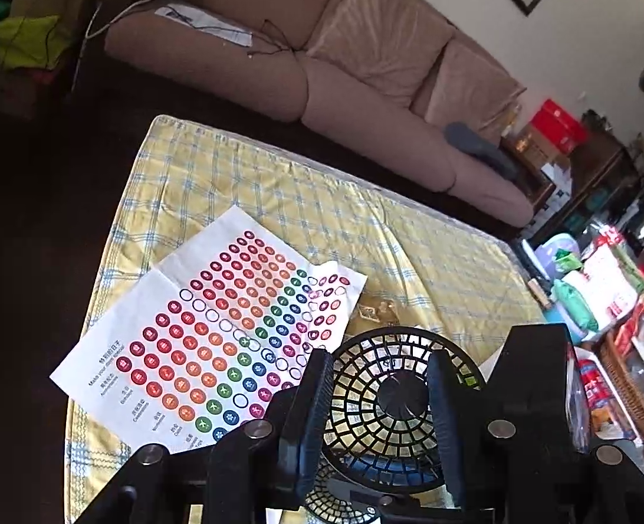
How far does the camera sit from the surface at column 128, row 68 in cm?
74.9 centimetres.

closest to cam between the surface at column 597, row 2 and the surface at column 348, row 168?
The surface at column 348, row 168.

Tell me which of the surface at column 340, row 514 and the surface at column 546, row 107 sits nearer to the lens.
The surface at column 340, row 514.

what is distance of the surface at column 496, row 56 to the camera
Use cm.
173.2 centimetres.

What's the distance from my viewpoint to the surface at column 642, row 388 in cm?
52.2 centimetres.

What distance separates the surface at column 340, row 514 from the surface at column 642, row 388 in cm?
75.6 centimetres.

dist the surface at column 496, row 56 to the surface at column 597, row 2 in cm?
99.0 centimetres.

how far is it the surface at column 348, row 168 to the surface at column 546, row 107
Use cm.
185.1 centimetres.

